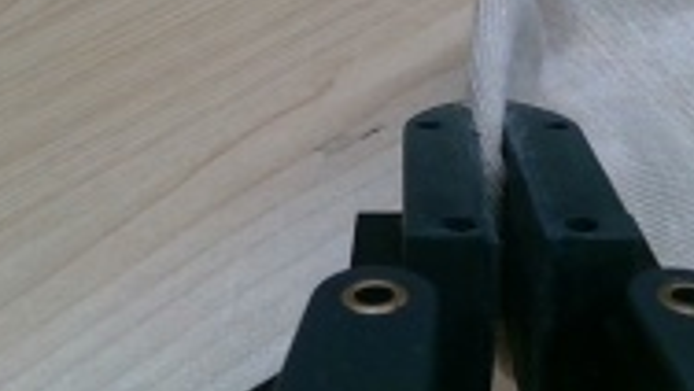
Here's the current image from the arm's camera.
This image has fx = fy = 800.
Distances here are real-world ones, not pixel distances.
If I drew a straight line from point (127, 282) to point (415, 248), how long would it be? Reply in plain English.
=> About 12.3cm.
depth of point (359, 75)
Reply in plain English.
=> I'd estimate 22.3cm.
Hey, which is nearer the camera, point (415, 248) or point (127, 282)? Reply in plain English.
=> That's point (415, 248).
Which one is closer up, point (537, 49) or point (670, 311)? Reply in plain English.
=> Point (670, 311), it seems.
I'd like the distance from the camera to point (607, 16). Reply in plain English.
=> 13.5cm from the camera.
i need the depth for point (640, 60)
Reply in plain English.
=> It's roughly 13.1cm from the lens.
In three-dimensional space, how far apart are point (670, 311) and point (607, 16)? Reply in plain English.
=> I get 8.1cm.
